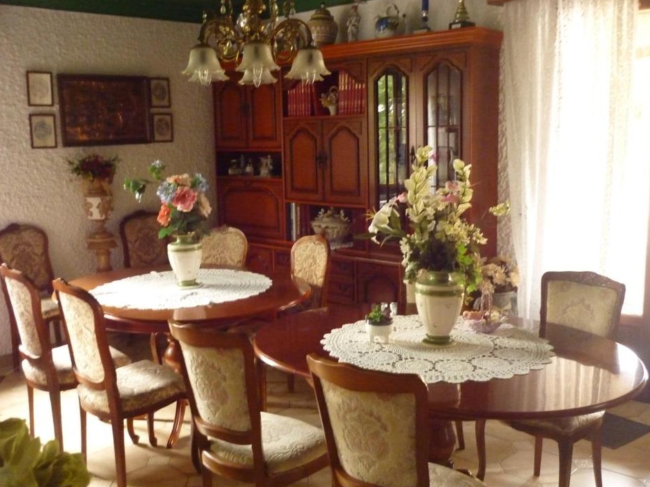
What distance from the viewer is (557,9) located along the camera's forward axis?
3.87m

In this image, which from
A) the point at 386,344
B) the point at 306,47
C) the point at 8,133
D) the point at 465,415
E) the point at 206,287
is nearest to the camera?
the point at 465,415

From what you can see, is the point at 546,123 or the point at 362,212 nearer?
the point at 546,123

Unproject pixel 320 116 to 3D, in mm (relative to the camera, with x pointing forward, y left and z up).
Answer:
(4847, 32, 851)

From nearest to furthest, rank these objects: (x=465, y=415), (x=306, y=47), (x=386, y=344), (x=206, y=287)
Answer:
(x=465, y=415), (x=386, y=344), (x=306, y=47), (x=206, y=287)

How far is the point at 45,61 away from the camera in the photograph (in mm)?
4870

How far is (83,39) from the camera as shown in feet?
16.5

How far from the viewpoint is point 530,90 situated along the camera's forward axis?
13.3 ft

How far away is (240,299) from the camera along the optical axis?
11.0 feet

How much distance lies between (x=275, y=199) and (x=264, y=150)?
0.37 meters

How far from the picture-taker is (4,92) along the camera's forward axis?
4.69 metres

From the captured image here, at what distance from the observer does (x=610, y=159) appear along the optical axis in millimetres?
3783

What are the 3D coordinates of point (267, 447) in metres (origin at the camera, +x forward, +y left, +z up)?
(2.43, 0.19, -0.69)

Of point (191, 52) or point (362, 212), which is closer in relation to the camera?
point (191, 52)

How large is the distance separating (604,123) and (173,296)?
2388mm

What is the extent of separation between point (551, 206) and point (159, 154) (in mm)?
2980

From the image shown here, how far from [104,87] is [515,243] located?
3024 mm

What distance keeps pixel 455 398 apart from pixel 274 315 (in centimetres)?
162

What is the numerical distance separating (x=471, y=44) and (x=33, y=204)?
9.96 feet

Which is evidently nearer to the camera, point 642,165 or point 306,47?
point 306,47

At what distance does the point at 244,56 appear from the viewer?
2.96 m

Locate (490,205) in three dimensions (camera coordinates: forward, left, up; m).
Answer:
(4.27, -0.97, 0.22)

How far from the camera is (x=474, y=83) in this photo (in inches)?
158
